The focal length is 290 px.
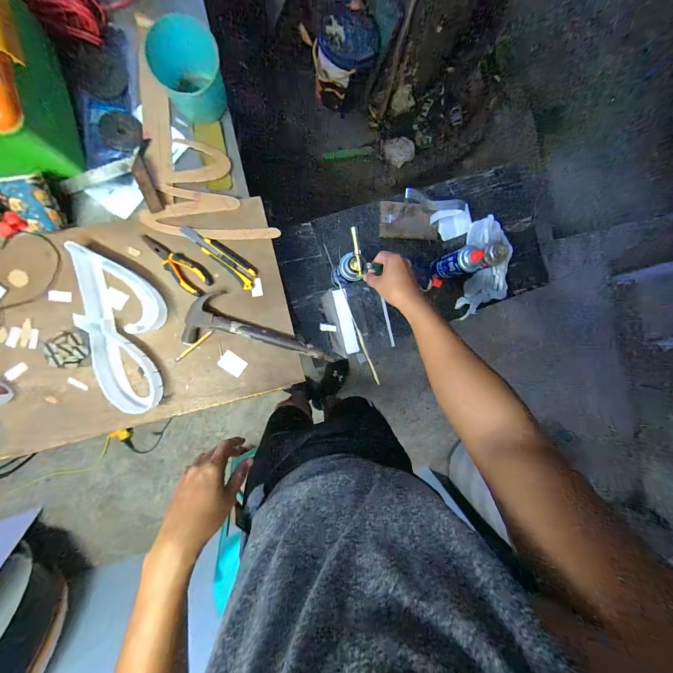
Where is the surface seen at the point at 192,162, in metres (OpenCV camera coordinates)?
(-0.309, -0.374, 0.620)

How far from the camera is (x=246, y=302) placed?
2.077 feet

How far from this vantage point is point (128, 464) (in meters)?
1.294

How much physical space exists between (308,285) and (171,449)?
1072mm

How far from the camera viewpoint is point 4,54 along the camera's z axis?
16.22 inches

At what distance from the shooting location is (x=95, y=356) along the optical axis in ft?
1.837

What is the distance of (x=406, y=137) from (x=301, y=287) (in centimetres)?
98.5

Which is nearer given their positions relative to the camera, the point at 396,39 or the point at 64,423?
the point at 64,423

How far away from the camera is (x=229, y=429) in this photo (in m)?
1.357

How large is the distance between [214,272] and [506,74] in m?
1.430

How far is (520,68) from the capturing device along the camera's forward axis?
3.656ft

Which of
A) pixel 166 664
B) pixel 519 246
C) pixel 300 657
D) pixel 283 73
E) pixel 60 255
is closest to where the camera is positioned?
pixel 300 657

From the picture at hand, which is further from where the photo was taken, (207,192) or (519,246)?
(519,246)

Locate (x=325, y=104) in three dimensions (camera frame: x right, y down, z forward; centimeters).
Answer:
(-4.3, -94.5, 117.8)

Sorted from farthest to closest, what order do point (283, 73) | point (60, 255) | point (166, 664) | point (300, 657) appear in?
point (283, 73) > point (60, 255) > point (166, 664) > point (300, 657)

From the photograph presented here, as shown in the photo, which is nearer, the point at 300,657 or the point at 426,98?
the point at 300,657

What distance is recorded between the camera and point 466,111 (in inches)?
50.31

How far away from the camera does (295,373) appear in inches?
26.00

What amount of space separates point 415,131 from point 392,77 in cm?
25.8

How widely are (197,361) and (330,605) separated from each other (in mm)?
515

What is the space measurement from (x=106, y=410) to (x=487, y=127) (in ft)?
5.652

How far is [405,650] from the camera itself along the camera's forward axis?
0.630 ft

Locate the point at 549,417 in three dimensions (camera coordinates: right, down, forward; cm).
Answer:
(72.3, 27.4, 97.9)
